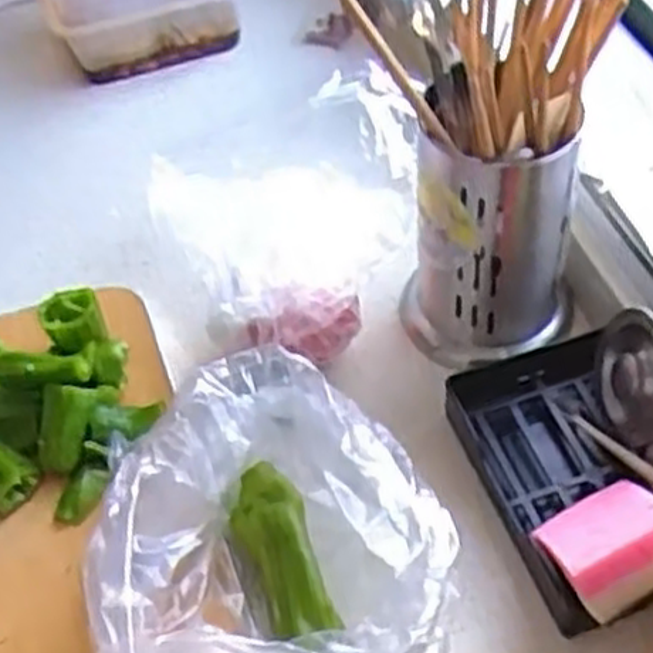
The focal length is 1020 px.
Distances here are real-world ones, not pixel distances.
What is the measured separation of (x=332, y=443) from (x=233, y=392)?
0.07 m

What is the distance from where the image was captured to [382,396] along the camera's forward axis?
711 mm

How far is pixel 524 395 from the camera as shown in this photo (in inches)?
26.14

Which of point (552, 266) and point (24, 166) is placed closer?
point (552, 266)

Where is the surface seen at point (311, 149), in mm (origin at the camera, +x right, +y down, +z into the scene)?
(-8, -117, 724)

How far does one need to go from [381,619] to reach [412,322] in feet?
0.99

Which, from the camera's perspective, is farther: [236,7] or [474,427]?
[236,7]

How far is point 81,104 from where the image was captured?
94.1 cm

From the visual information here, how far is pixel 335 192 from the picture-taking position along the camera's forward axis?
70.9 cm

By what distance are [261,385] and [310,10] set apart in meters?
0.50

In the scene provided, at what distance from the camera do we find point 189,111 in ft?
3.13

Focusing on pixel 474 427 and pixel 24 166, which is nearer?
pixel 474 427

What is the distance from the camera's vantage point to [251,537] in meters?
0.59

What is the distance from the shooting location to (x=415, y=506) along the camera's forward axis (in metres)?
0.51

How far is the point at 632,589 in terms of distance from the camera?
492mm

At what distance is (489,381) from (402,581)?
8.50 inches

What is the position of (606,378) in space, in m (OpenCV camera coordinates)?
(0.179, 0.033, 0.637)

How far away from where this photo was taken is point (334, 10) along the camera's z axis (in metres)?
1.02

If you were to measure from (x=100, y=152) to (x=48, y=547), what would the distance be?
0.40m

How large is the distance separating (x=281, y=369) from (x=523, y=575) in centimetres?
19.2

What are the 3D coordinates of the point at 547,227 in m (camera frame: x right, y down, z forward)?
(0.137, -0.059, 0.637)
